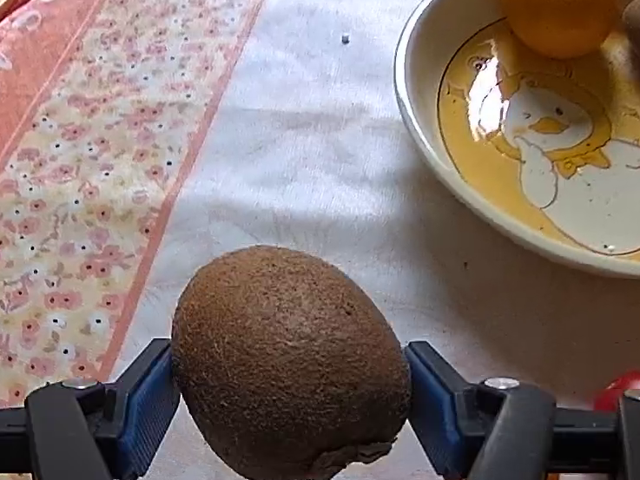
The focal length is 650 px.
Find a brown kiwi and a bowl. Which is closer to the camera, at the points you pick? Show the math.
Brown kiwi: at (293, 378), depth ~ 11.5 cm
Bowl: at (621, 186), depth ~ 25.6 cm
Depths: 11.5 < 25.6
Closer: brown kiwi
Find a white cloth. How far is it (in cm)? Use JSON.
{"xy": [307, 162], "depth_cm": 29.9}
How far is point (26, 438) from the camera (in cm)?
8.5
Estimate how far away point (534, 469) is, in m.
0.071
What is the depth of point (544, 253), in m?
0.214
